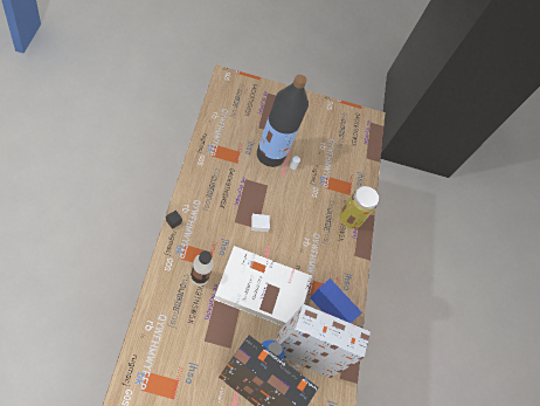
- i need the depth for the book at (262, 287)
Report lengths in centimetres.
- About 128 cm.
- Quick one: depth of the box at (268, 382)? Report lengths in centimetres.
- About 99 cm.
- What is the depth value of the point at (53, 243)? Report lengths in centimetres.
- About 196 cm.
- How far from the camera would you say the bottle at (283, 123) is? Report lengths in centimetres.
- About 135 cm.
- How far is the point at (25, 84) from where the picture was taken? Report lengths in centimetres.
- About 232 cm.
